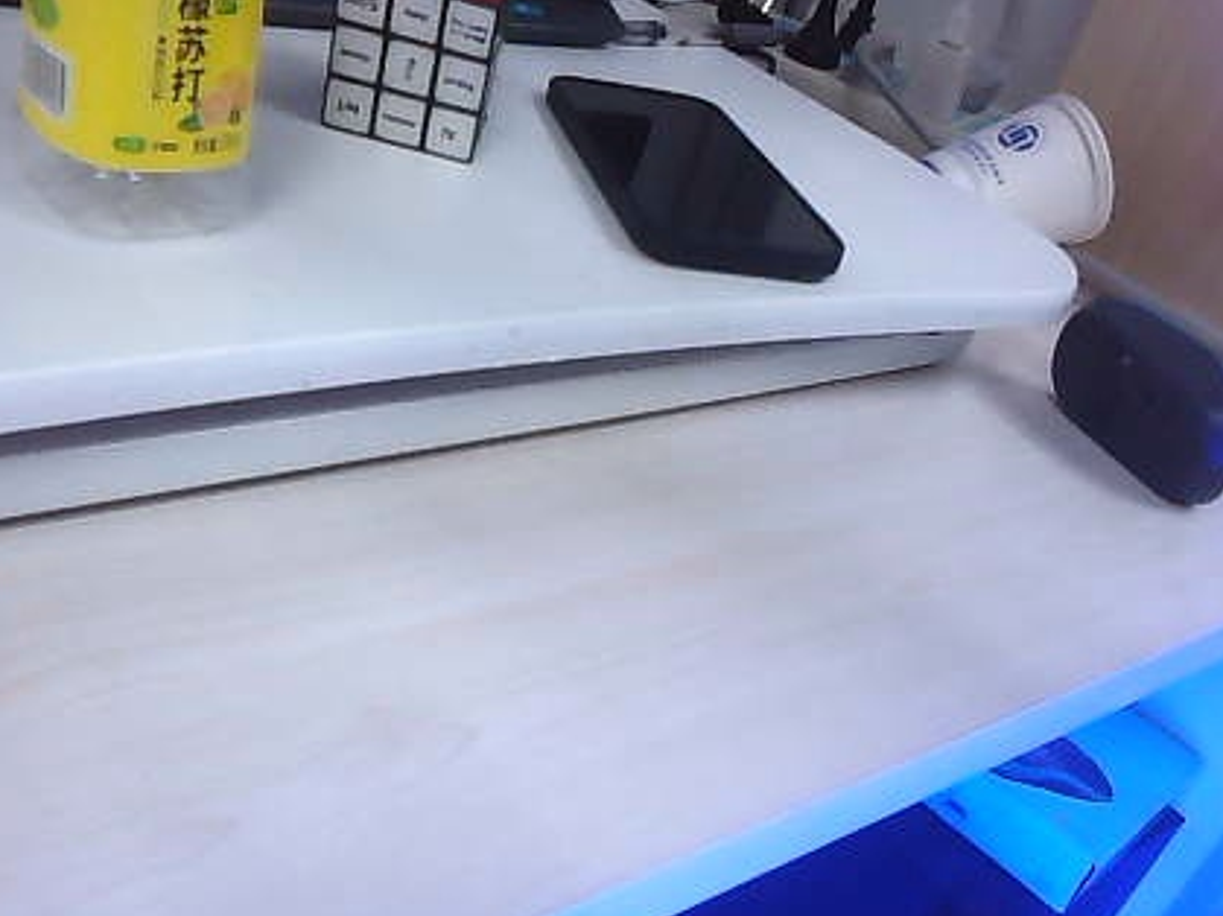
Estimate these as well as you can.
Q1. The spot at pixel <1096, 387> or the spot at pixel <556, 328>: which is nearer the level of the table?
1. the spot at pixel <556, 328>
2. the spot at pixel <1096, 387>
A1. 2.

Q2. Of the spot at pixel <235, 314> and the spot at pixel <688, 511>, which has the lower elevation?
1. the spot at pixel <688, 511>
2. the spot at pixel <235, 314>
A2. 1.

